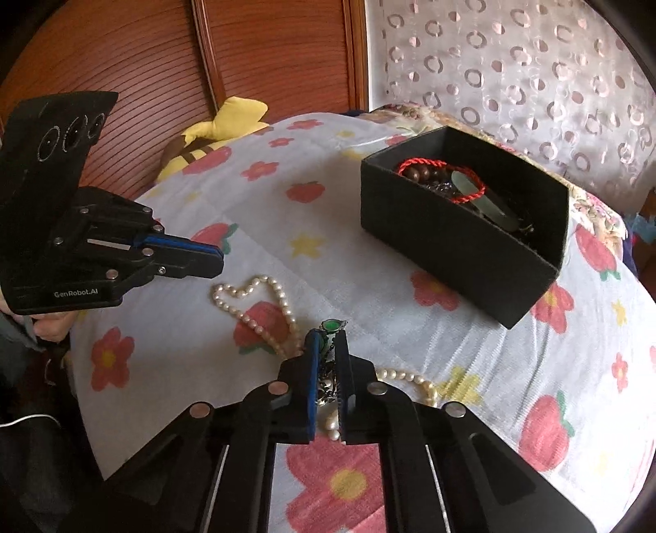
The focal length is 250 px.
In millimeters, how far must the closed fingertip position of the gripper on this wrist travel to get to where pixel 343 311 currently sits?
24

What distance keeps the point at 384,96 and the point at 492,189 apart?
2.17 meters

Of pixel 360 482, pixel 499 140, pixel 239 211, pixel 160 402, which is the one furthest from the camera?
pixel 499 140

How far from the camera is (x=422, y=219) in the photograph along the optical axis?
132 mm

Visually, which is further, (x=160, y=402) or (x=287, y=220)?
(x=287, y=220)

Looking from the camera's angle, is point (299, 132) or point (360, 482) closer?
point (360, 482)

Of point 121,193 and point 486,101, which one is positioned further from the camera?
point 486,101

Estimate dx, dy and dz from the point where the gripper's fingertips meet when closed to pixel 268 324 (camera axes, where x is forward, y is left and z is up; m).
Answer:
(0.014, 0.035, 0.009)

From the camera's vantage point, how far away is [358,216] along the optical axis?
195 mm

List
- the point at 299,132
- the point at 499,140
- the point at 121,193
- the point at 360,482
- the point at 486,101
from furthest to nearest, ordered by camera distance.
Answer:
1. the point at 499,140
2. the point at 486,101
3. the point at 121,193
4. the point at 299,132
5. the point at 360,482

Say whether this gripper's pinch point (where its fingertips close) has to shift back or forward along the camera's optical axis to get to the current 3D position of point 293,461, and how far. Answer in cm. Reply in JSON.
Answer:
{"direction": "back", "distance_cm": 3.3}

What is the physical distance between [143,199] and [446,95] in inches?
80.76

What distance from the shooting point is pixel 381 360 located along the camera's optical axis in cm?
12.5

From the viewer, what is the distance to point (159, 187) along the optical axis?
0.28 meters

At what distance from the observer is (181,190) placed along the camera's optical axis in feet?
0.85

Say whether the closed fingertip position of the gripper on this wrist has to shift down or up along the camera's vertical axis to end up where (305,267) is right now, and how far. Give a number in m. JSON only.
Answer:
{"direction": "up", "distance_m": 0.043}

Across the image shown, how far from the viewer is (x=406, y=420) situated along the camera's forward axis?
0.199 ft

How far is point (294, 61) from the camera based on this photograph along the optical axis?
2.328 feet

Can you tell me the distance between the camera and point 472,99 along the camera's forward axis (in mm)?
1267

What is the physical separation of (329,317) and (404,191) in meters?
0.08

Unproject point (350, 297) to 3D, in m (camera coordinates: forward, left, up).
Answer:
(0.150, -0.014, -0.012)

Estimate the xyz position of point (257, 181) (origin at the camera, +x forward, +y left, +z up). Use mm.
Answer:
(244, 73, 99)

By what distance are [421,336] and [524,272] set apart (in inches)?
2.61

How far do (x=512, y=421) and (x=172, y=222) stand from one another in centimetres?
31.7

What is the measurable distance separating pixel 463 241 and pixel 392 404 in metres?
0.09

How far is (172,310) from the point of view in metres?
0.15

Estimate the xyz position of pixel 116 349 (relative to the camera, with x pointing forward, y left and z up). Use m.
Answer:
(0.134, 0.158, -0.055)
